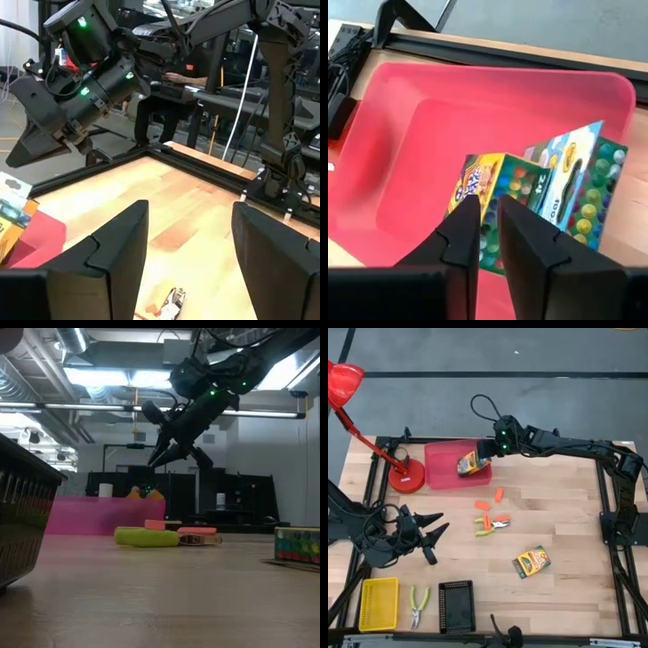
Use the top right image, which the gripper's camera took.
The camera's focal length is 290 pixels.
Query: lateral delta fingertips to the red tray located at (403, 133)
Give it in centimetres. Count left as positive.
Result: 8.5
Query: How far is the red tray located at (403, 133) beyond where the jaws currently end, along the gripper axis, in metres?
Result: 0.245
